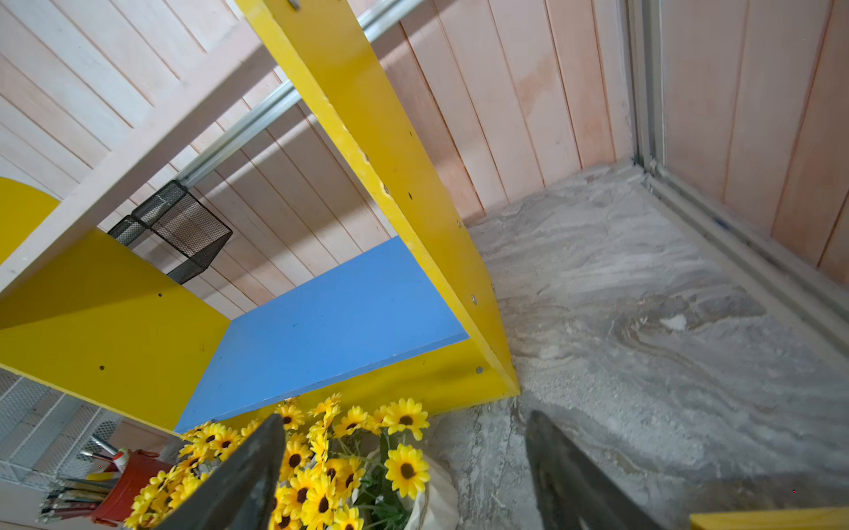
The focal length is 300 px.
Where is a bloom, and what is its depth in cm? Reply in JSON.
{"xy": [408, 473], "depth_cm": 25.7}
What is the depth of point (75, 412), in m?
0.58
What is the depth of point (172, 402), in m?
0.47
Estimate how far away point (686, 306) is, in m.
0.33
